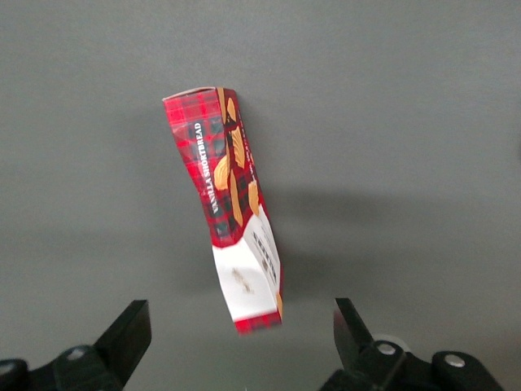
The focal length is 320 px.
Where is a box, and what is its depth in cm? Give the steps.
Position in the image: (232, 208)
Opposite edges: (196, 88), (260, 328)
Size in pixels = √((260 - 196)² + (328 - 88)²) = 248 px
True size ≈ 21.6 cm
Distance = focal length · true size / size in pixels = 320 · 21.6 / 248 = 27.9 cm
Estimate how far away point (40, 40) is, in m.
0.307
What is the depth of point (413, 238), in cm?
35.9
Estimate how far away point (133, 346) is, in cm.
13.1
